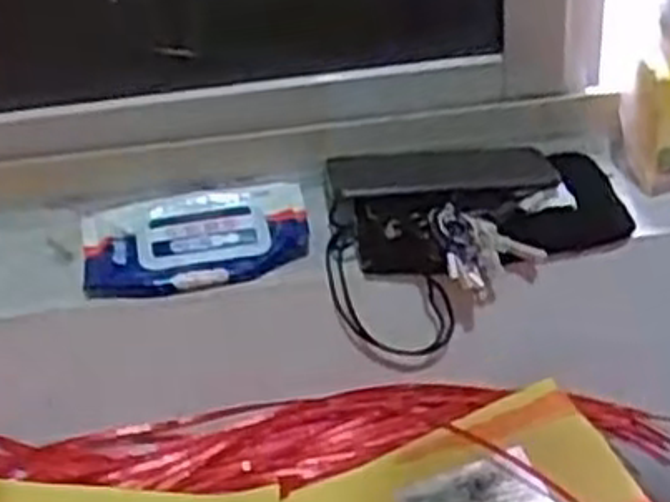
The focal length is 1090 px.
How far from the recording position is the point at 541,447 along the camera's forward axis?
2.615 feet

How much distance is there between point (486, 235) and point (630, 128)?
0.150 meters

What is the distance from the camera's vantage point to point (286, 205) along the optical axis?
85.4 cm

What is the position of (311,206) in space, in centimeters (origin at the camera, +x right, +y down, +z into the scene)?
(-1.8, -3.4, 85.2)

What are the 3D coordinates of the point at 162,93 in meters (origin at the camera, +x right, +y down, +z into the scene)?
(-0.131, -0.119, 0.834)

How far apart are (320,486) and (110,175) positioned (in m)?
0.290

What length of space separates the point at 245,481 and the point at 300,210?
212 millimetres

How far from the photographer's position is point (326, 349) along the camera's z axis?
2.916 feet

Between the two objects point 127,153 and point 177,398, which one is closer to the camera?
point 127,153

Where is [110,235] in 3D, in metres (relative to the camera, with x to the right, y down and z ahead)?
(-0.174, -0.012, 0.848)

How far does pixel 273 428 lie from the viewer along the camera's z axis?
0.836m

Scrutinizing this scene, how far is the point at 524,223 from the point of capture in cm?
78.3

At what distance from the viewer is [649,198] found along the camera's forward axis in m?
0.817

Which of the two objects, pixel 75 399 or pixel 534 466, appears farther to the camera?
pixel 75 399

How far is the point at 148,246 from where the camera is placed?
32.20 inches

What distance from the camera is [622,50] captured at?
0.979 metres

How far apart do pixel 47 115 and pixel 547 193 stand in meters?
0.377

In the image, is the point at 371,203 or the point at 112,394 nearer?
the point at 371,203

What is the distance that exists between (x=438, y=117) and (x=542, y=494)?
293 millimetres

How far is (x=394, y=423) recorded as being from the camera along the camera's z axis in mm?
827

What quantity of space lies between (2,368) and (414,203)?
0.362 m
